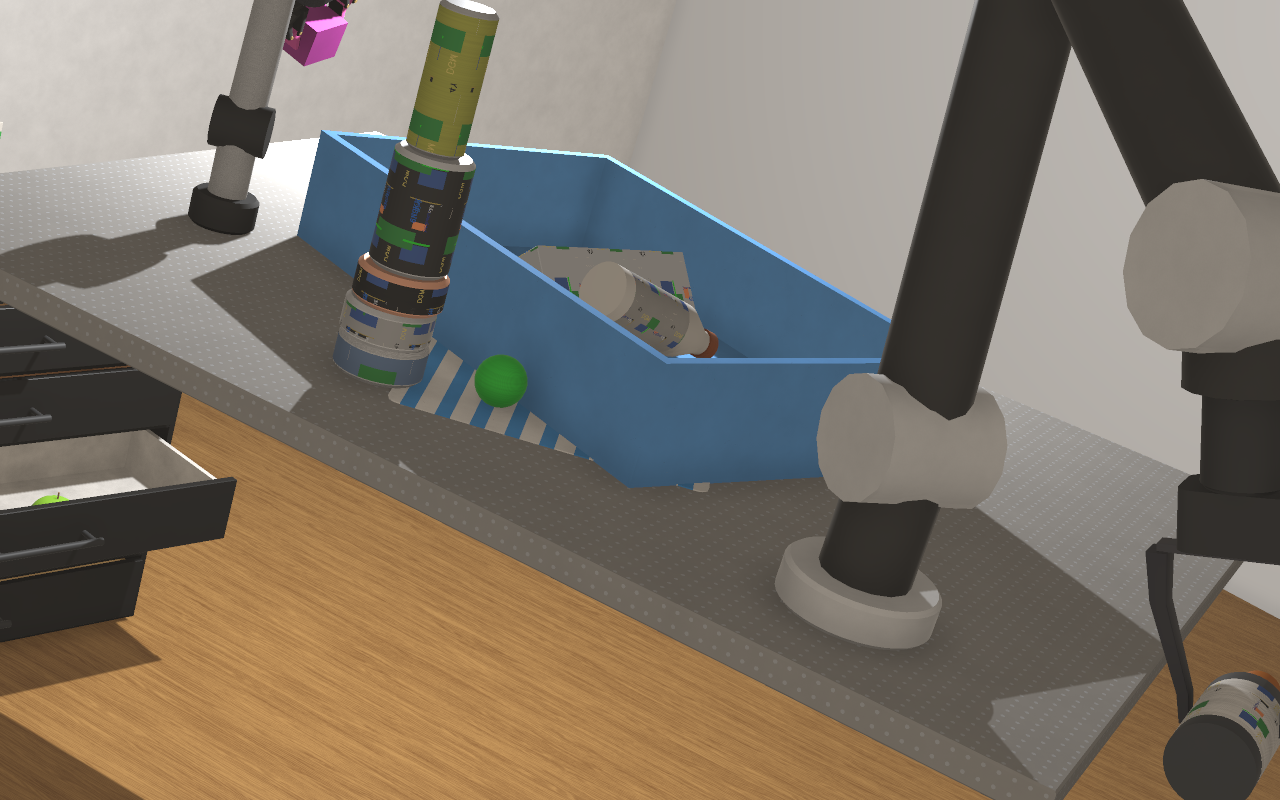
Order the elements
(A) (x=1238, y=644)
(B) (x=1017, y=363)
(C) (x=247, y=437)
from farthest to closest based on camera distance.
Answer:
(B) (x=1017, y=363), (A) (x=1238, y=644), (C) (x=247, y=437)

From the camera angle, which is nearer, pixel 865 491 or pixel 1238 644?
pixel 865 491

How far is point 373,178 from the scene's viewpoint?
2053mm

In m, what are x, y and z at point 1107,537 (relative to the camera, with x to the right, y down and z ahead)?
(0.465, 0.137, 1.990)

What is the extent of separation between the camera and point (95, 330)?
1786 mm

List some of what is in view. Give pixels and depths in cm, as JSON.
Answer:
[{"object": "bottle", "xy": [647, 311], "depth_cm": 188.3}]

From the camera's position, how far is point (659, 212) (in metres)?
2.305

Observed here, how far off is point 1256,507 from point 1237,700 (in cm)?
12.6

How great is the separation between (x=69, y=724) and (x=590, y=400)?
140.9 cm

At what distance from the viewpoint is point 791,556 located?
5.337ft

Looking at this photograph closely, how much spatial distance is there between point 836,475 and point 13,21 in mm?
3017

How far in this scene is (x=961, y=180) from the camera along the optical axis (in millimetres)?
1515

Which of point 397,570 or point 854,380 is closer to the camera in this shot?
point 854,380

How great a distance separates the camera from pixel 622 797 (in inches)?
122.70

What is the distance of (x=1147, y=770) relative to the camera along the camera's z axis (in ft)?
12.226

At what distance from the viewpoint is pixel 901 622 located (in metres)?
1.584

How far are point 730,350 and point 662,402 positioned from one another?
1.564ft

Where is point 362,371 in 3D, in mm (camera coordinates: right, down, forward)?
(-251, -26, 1808)
